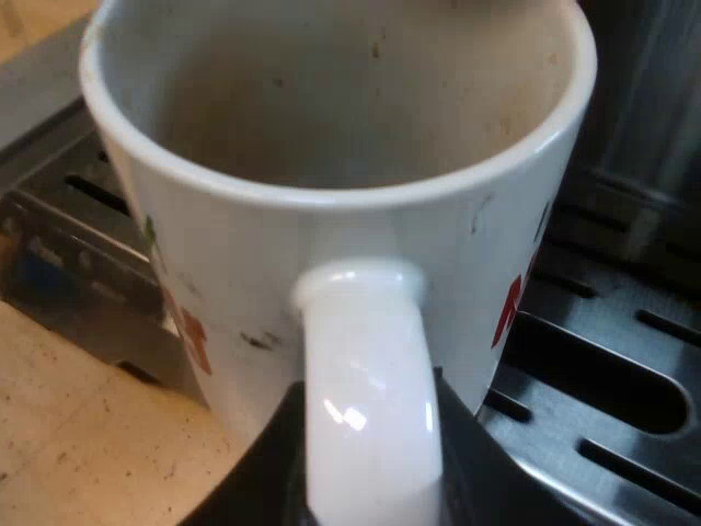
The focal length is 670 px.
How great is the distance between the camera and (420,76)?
0.522ft

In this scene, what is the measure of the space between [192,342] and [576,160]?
16.3cm

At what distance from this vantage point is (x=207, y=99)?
0.15m

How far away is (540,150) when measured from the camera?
100 mm

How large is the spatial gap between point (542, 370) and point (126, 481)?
0.14 meters

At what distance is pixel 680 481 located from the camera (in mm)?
164

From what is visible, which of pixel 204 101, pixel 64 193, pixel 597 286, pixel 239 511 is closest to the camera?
pixel 239 511

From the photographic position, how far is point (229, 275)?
104 millimetres

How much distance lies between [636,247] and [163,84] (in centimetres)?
15.8

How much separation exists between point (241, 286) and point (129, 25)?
56mm

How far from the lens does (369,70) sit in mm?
161

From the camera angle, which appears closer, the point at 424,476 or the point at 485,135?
the point at 424,476

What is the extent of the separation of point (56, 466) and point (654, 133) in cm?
23.2

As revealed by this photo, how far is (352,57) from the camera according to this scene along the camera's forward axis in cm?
15.8

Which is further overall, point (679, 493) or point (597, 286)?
point (597, 286)

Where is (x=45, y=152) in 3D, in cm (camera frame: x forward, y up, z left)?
(26.7, 4.8, 12.4)

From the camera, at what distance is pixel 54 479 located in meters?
0.23

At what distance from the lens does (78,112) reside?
286mm

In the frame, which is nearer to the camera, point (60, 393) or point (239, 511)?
point (239, 511)

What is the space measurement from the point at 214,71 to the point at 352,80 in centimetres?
3.4

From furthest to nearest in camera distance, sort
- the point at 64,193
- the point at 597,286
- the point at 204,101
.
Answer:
1. the point at 64,193
2. the point at 597,286
3. the point at 204,101

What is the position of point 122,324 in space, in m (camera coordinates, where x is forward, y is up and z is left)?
(0.225, -0.017, 0.080)

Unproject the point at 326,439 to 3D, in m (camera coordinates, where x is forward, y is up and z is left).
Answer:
(0.081, -0.020, 0.004)
